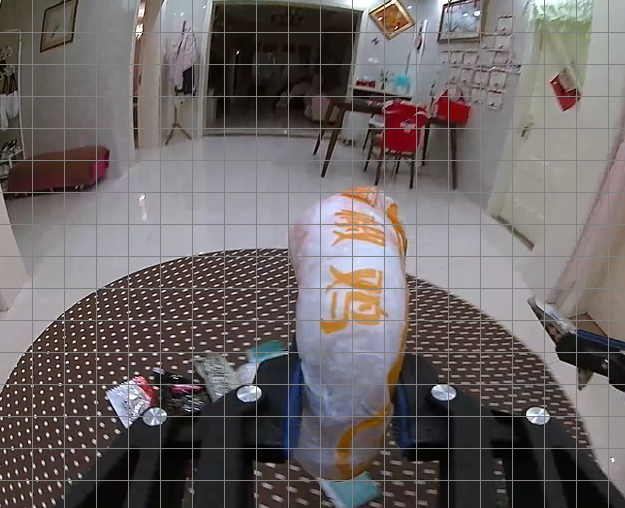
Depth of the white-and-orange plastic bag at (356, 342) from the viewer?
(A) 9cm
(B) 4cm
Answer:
A
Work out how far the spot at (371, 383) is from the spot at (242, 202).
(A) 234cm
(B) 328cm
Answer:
A
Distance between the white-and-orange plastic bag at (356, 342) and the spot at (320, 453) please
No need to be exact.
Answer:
4cm
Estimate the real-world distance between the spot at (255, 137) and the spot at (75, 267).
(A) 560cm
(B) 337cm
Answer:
B
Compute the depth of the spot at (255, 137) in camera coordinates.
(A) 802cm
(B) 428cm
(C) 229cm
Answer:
B
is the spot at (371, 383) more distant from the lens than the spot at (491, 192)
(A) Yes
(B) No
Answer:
B
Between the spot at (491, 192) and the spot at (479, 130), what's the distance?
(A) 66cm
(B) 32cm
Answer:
A
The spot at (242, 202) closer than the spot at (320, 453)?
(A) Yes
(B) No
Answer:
B
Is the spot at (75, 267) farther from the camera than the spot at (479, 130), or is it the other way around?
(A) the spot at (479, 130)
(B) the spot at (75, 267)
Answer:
A
